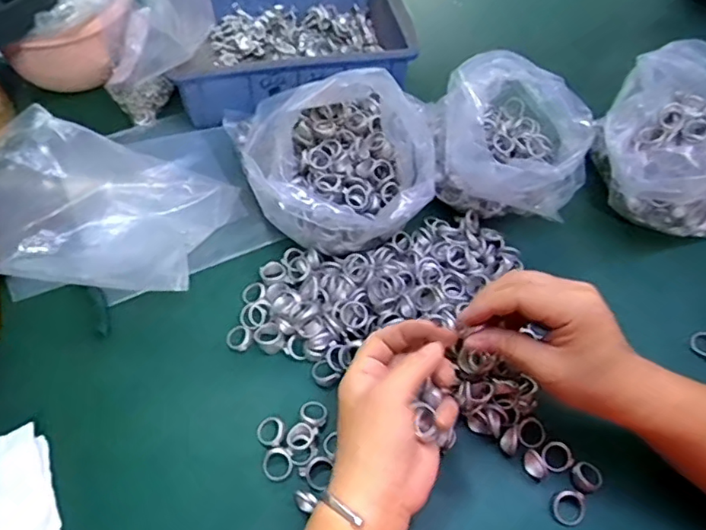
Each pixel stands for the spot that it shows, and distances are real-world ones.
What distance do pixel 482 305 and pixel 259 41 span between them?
0.417 m

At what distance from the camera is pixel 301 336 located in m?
0.432

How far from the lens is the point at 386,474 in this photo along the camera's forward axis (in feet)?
1.022

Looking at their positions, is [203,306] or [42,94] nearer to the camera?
[203,306]

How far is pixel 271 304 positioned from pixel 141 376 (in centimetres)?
10.9

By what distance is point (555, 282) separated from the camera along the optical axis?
0.345 meters

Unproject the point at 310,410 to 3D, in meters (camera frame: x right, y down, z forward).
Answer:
(-0.031, 0.108, 0.412)

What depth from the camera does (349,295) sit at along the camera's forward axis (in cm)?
44.0

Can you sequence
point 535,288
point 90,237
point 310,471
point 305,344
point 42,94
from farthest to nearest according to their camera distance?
point 42,94 → point 90,237 → point 305,344 → point 310,471 → point 535,288

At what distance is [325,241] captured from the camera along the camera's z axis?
46.8 centimetres

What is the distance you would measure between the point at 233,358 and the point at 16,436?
15.1cm

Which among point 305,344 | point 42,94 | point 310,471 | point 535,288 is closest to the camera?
point 535,288

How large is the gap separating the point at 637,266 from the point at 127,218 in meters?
0.452

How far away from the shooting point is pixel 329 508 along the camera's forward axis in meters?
0.309

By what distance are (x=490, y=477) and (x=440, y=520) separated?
0.156 feet

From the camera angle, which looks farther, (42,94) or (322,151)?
(42,94)

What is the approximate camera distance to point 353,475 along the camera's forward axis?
309mm

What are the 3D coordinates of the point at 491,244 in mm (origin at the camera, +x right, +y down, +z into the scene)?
(119, -17, 477)

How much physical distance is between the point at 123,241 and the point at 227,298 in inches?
3.98

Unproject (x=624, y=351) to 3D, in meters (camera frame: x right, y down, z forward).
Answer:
(0.165, 0.052, 0.333)

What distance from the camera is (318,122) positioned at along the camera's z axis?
490 mm

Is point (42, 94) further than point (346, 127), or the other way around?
point (42, 94)

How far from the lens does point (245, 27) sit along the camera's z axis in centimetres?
60.5
